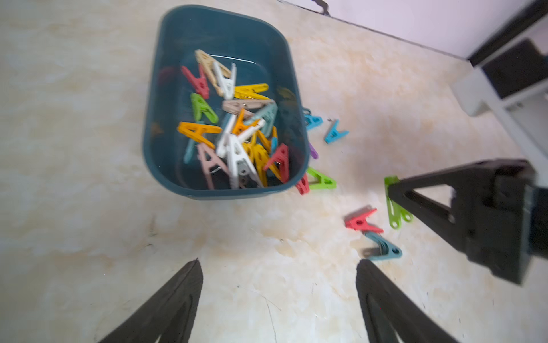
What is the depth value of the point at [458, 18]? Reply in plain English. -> I'd say 53.9 cm.
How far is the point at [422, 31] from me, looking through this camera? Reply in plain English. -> Roughly 55.3 cm from the viewpoint.
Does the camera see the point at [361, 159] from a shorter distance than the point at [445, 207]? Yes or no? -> no
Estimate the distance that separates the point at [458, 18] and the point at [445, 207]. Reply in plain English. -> Around 65.4 cm, point to point.
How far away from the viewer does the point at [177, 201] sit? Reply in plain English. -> Around 21.7 cm.
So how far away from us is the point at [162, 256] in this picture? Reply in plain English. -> The depth is 19.5 cm.
